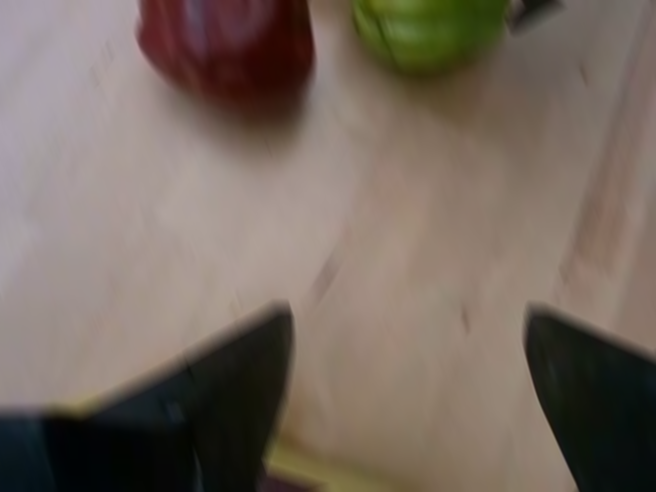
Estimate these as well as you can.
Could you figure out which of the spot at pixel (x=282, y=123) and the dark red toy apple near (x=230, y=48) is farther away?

spot at pixel (x=282, y=123)

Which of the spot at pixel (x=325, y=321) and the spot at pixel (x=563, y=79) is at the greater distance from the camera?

spot at pixel (x=563, y=79)

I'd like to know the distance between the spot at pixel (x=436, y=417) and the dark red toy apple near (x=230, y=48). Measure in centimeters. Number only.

22.1

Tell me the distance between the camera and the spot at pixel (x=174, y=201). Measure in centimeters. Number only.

24.8

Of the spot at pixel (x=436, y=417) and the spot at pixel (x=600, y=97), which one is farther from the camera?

spot at pixel (x=600, y=97)

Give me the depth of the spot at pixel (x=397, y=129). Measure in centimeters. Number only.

27.5

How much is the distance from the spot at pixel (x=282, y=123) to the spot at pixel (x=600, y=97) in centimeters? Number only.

22.7

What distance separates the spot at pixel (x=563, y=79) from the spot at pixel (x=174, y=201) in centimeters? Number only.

27.1

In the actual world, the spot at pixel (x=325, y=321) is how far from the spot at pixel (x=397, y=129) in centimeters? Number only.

12.6

